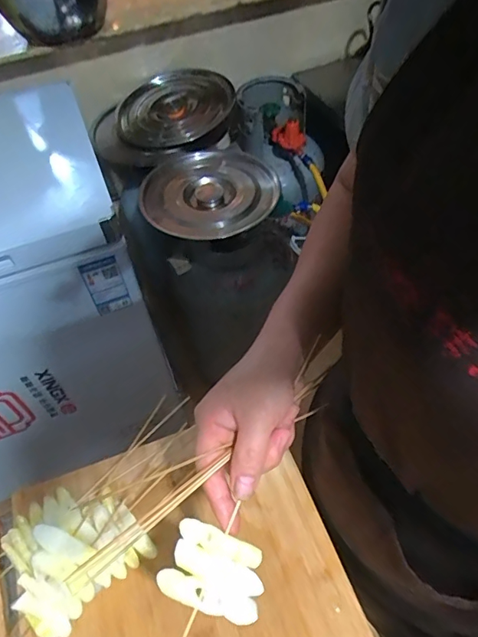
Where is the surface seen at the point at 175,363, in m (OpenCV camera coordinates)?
(-0.209, 0.146, 1.519)

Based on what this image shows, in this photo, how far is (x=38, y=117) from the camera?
1022 mm

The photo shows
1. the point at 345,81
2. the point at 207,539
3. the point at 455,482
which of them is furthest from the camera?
the point at 345,81

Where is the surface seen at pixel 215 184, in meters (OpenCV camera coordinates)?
(-0.053, -0.308, 1.065)

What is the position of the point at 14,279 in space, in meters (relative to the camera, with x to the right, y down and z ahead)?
(-0.376, -0.065, 0.781)

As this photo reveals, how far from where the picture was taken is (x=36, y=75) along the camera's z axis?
3.774ft

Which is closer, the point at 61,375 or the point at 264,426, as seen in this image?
the point at 264,426

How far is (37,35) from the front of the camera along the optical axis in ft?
3.808

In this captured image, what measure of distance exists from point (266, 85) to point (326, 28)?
12.55 inches

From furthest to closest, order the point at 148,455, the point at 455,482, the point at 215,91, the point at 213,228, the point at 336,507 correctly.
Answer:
1. the point at 215,91
2. the point at 213,228
3. the point at 148,455
4. the point at 336,507
5. the point at 455,482

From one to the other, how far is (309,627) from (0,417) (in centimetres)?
85.7

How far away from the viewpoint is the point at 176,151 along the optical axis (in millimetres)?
1148

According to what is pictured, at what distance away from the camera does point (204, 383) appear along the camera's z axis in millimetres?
1612

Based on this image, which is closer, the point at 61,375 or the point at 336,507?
the point at 336,507

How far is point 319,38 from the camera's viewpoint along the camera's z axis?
1.526 m

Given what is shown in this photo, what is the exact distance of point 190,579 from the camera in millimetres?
296

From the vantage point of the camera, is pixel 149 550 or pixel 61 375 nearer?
pixel 149 550

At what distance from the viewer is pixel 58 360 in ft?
3.160

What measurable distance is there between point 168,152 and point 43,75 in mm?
370

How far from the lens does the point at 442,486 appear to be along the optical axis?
27.6 centimetres

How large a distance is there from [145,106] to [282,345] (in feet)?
3.867

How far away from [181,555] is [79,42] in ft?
4.203

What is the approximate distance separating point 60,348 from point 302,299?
696mm
